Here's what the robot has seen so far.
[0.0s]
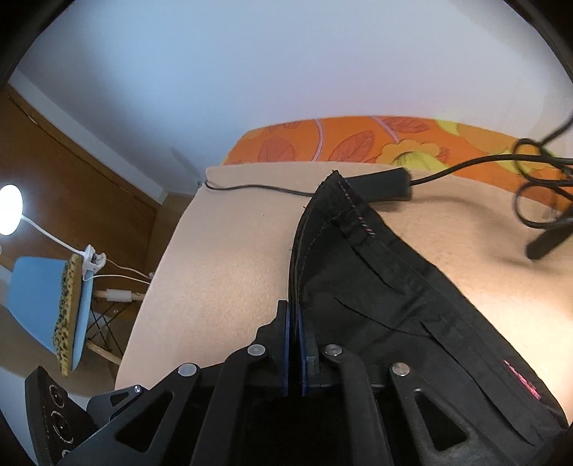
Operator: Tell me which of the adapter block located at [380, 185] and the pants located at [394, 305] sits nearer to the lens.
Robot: pants
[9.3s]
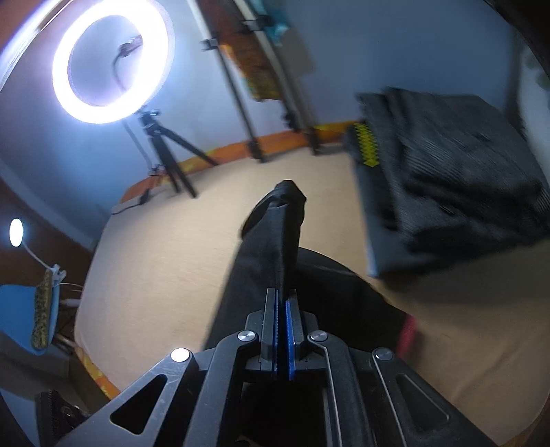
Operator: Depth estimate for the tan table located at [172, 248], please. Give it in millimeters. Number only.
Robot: 359
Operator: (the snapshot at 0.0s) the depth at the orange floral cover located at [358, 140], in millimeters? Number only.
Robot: 210
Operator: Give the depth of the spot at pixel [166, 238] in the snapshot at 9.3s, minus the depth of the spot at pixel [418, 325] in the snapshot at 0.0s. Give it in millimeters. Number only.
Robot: 272
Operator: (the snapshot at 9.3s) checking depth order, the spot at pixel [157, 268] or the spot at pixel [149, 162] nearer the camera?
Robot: spot at pixel [157, 268]
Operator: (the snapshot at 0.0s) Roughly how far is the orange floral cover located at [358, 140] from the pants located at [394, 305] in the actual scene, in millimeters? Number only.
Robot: 175
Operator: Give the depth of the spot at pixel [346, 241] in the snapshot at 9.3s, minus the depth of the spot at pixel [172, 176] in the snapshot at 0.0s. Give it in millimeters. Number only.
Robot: -672
